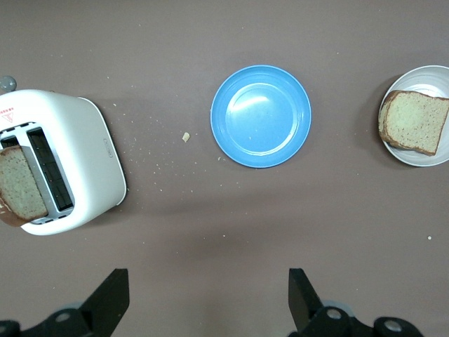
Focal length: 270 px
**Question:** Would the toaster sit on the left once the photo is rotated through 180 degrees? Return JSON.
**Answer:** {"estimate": "no"}

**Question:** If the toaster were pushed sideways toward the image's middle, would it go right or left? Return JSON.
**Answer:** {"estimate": "right"}

